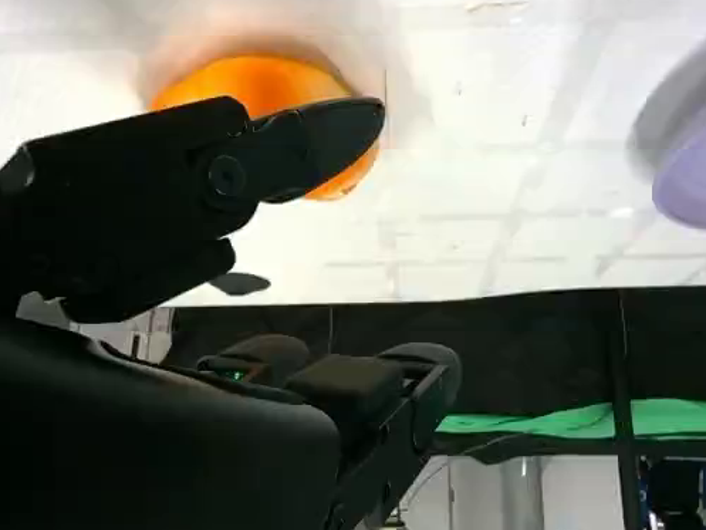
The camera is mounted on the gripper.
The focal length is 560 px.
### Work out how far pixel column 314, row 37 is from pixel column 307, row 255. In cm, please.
24.1

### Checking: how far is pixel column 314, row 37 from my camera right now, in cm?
22.0

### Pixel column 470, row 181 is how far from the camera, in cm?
33.0

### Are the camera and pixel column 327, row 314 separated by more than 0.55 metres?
Yep.

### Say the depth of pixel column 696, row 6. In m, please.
0.204

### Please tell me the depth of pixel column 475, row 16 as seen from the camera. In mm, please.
210

